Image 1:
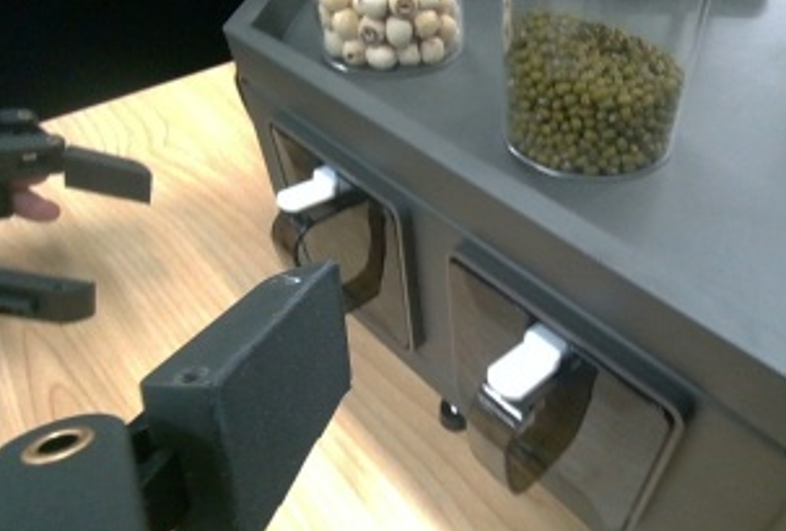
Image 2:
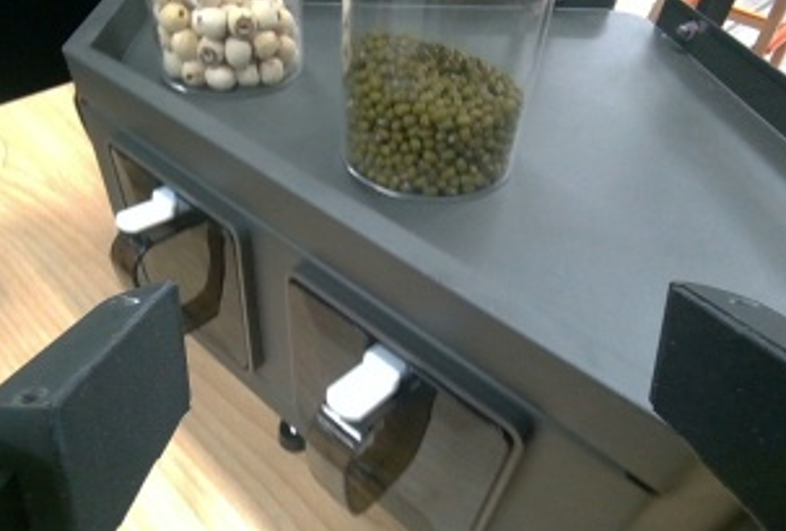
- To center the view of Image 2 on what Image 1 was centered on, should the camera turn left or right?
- Left
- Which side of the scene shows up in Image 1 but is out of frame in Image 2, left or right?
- Left
